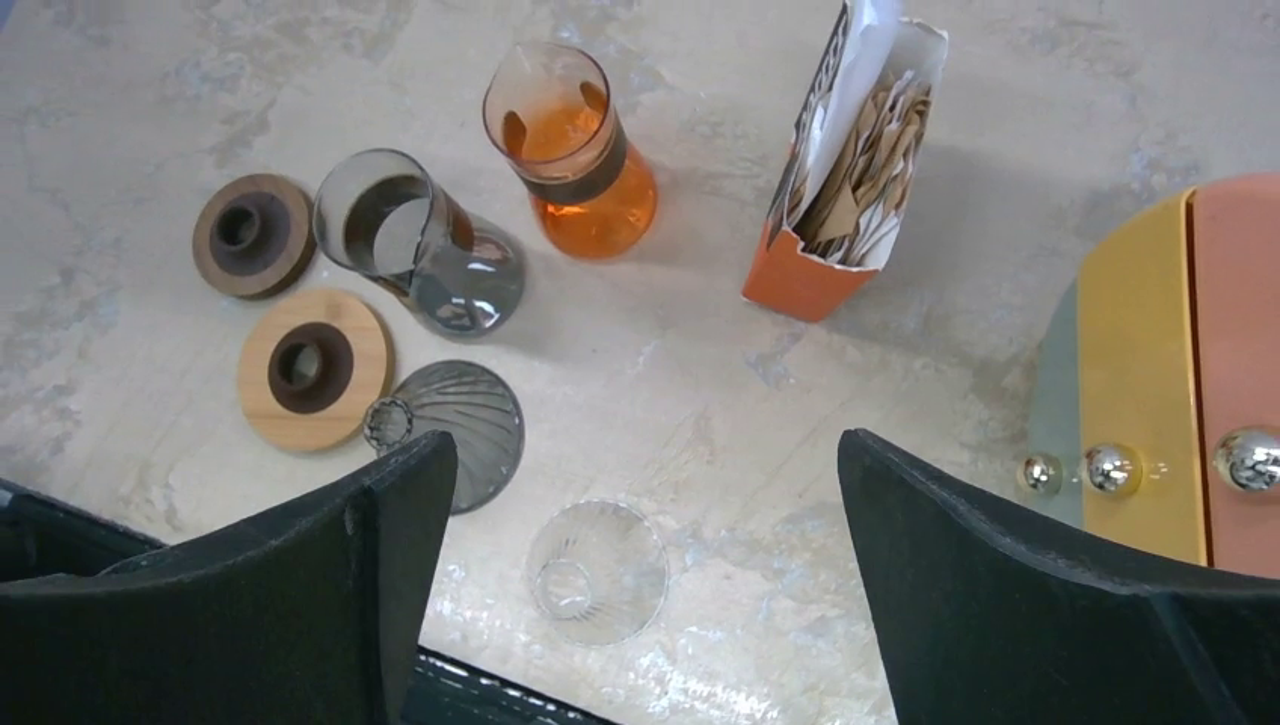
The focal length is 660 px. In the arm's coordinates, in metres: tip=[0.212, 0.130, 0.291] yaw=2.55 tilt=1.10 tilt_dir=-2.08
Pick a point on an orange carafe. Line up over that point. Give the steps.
Orange carafe: pixel (557, 135)
Spot straight below the gripper: (717, 483)
Error right in the picture: about -0.088 m
Error up in the picture: about 0.206 m
Picture right, in the arm's axes = (cos(yaw), sin(yaw)) = (cos(2.55), sin(2.55)) = (-0.830, 0.558)
Picture up, in the arm's axes = (-sin(yaw), cos(yaw)) = (-0.558, -0.830)
Move = error right * picture right + error up * picture up = -0.088 * (-0.830, 0.558) + 0.206 * (-0.558, -0.830) = (-0.042, -0.220) m
New position = tip + move = (0.212, 0.130) + (-0.042, -0.220) = (0.170, -0.090) m
Distance to move = sqrt((-0.042)^2 + (-0.220)^2) = 0.224 m
Lined up to begin with (within 0.02 m)? 0.224 >= 0.02, so no
